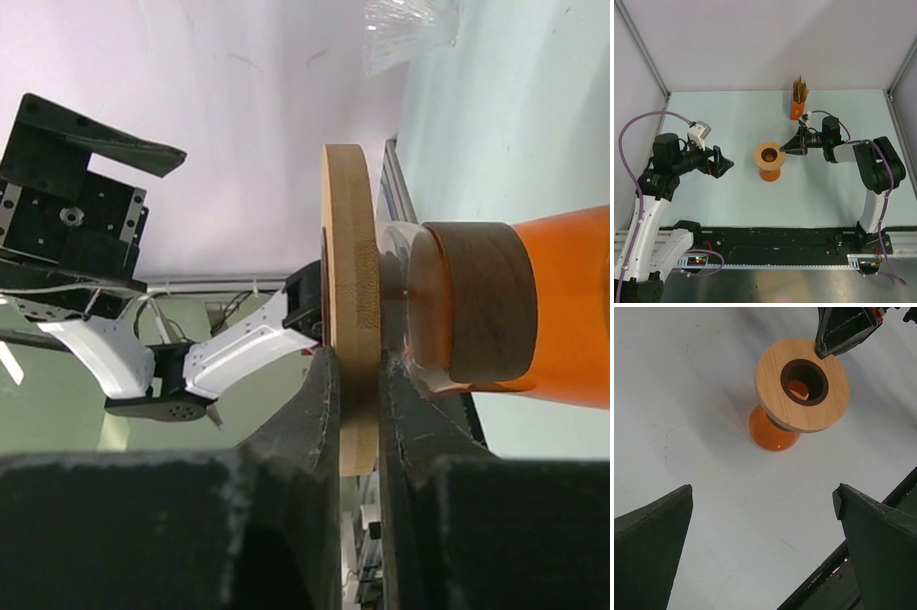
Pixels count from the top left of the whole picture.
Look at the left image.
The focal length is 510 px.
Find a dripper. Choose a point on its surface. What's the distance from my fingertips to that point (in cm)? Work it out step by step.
Where the fingertips would meet: at (364, 358), depth ~ 14.9 cm
Dripper: at (401, 19), depth ~ 47.1 cm
Forward = object depth - fingertip depth = 47.1 - 14.9 = 32.2 cm
Right of the fingertips ~ 3.3 cm
Down from the fingertips ~ -28.0 cm
Straight-line distance = sqrt(forward**2 + right**2 + down**2) = sqrt(32.2**2 + 3.3**2 + (-28.0)**2) = 42.8 cm
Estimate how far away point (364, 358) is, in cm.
13.4
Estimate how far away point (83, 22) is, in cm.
62.3
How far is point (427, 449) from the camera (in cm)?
7.7
